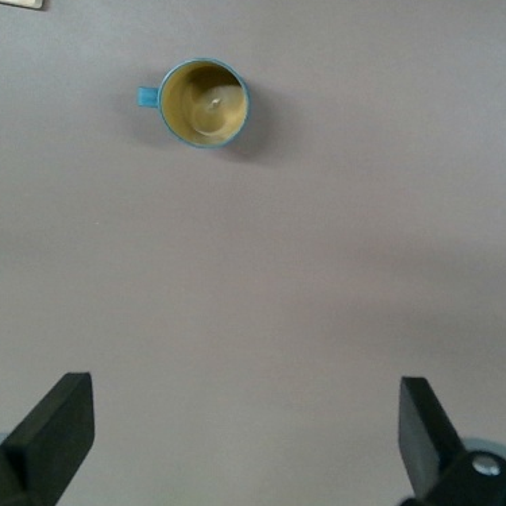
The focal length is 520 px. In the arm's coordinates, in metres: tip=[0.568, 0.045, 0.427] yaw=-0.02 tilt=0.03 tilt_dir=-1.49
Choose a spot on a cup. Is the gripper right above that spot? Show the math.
Cup: at (199, 100)
Where the gripper would land: (270, 194)
Offset right in the image ≈ -0.076 m
Offset up in the image ≈ 0.104 m
Image right, in the arm's axes = (cos(yaw), sin(yaw)) = (cos(-0.02), sin(-0.02)) = (1.000, -0.020)
Image up, in the arm's axes = (-sin(yaw), cos(yaw)) = (0.020, 1.000)
Move = offset right * image right + offset up * image up = -0.076 * (1.000, -0.020) + 0.104 * (0.020, 1.000) = (-0.074, 0.106) m
Goal = tip + move = (0.568, 0.045) + (-0.074, 0.106) = (0.494, 0.151) m
Distance to move = sqrt((-0.074)^2 + 0.106^2) = 0.129 m
Lined up (within 0.02 m)? 0.129 >= 0.02, so no
